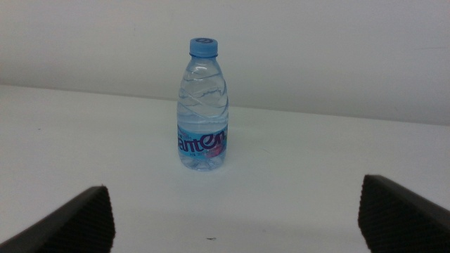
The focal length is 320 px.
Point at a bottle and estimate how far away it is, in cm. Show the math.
Position in the image: (202, 106)
Endpoints: (202, 38), (202, 170)
Span in pixels = 170 - 38 = 132 px
Actual span ≈ 16.2 cm
Distance from the camera = focal length × actual span / span in pixels = 320 × 16.2 / 132 = 39.3 cm
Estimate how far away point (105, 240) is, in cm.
11.6
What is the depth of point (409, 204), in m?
0.095
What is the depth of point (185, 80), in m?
0.357
